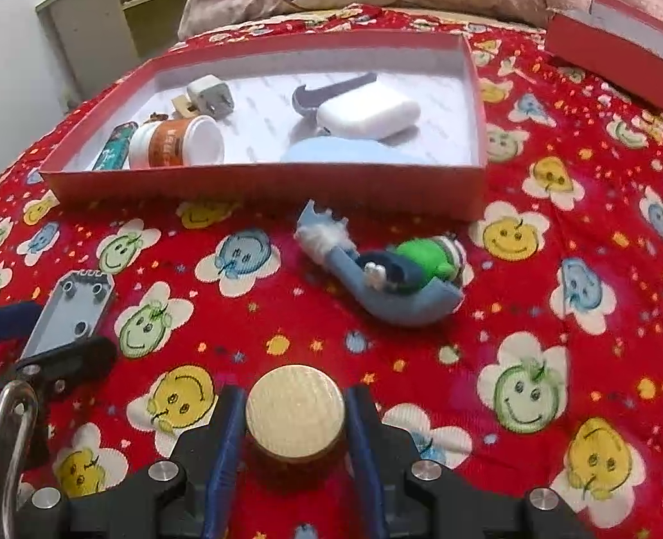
[request] Give the depth of the round wooden knob near (x=295, y=421) relative to the camera.
[reply] Maybe 11.1 centimetres.
[request] How far is the blue toy near (x=385, y=265) from where the picture was taken?
[reply] That's 13.8 centimetres.
[request] How far away does the spot at (x=250, y=471) sit from the point where this was shot?
[reply] I'd say 12.0 centimetres.
[request] What distance separates the spot at (x=610, y=126) from the camera?
[reply] 21.5 centimetres.
[request] Let me know the depth of the spot at (x=579, y=441).
[reply] The camera is 10.5 centimetres from the spot at (x=579, y=441).
[request] The spot at (x=108, y=349) — depth?
[reply] Roughly 14.8 centimetres.
[request] What distance is the spot at (x=277, y=312) from the camera at?
[reply] That's 16.0 centimetres.
